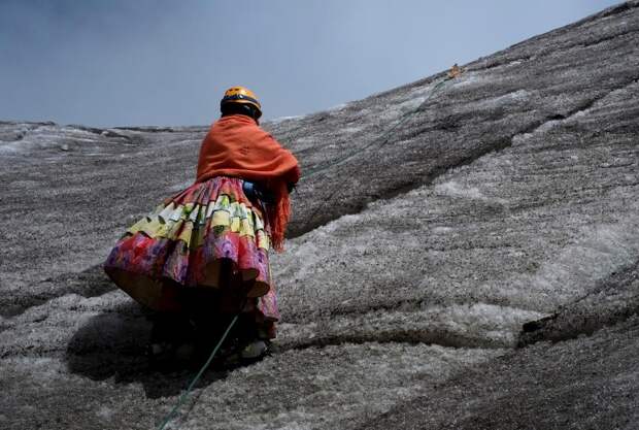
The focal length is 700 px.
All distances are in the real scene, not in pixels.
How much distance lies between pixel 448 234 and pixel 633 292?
5.98 ft

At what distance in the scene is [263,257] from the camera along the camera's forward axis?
4.44 meters

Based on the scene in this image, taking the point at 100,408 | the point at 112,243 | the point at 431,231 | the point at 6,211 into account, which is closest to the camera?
the point at 100,408

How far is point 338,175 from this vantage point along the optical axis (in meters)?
7.71

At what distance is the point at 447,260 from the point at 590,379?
213cm

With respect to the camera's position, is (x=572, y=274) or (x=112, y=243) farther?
(x=112, y=243)

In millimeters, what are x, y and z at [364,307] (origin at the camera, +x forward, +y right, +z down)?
(4816, 307, 635)

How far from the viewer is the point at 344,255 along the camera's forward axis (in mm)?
5766

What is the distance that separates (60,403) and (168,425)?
29.7 inches

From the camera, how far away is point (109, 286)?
599 centimetres

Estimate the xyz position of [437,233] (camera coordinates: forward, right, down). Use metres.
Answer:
(5.80, 0.97, 0.15)

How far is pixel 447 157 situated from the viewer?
738cm

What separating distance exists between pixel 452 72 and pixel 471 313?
7335 mm

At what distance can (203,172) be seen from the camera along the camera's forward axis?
5.14 m

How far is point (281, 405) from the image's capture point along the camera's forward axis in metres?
3.94

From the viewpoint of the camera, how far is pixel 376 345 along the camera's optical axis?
4355mm

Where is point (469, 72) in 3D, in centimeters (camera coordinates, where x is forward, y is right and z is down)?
(1107, 236, -224)

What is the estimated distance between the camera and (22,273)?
640 centimetres

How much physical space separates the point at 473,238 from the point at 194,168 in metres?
4.93

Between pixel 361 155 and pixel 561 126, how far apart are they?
88.1 inches

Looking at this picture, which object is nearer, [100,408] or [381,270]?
[100,408]

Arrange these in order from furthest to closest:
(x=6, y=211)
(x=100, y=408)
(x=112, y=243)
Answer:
(x=6, y=211), (x=112, y=243), (x=100, y=408)
